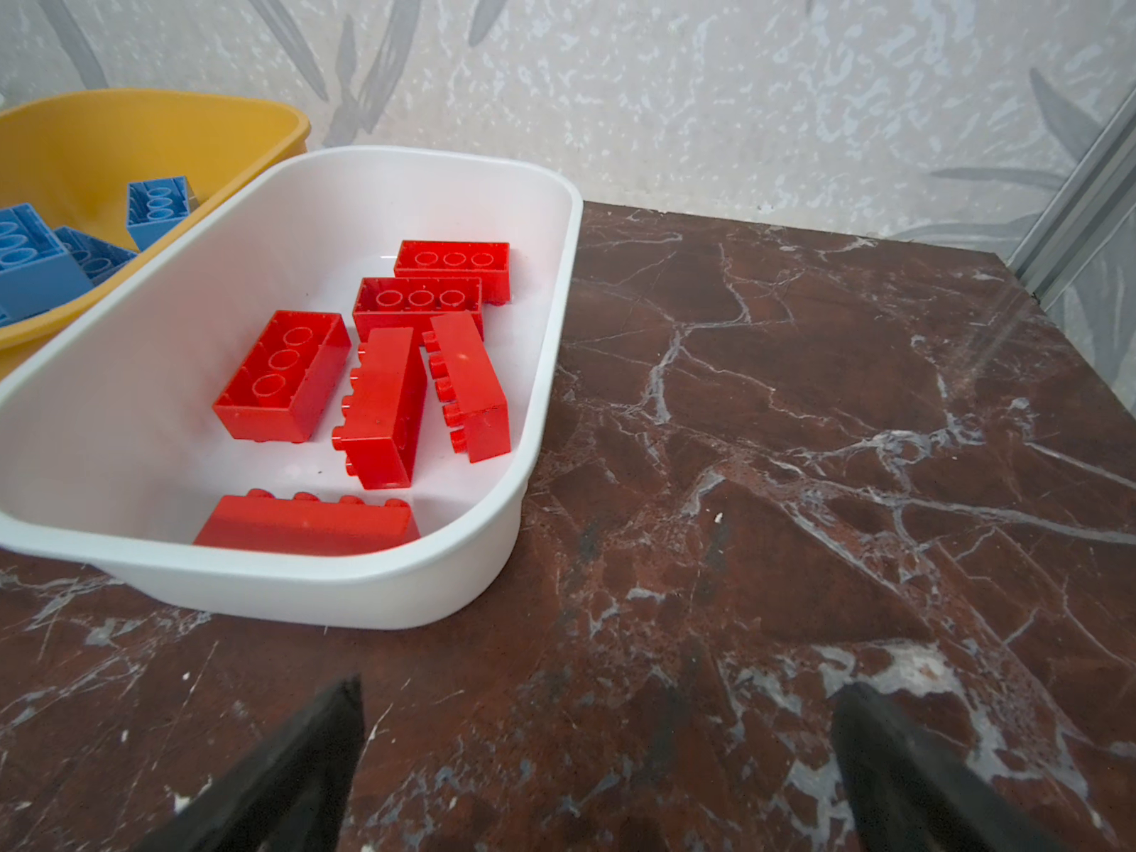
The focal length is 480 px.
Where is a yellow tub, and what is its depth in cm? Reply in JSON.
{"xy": [62, 152], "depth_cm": 29.4}
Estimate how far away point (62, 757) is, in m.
0.142
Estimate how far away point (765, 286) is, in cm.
33.5
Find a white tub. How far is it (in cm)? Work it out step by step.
Position in the image: (94, 463)
Endpoints: (60, 334), (545, 417)
Size in the image = √((545 - 60)² + (417 - 334)²) = 492 px
Real size ≈ 16.3 cm
Distance = focal length · real size / size in the image = 480 · 16.3 / 492 = 15.9 cm
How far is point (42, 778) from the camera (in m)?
0.138
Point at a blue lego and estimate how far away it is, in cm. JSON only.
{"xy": [19, 264], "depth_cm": 20.8}
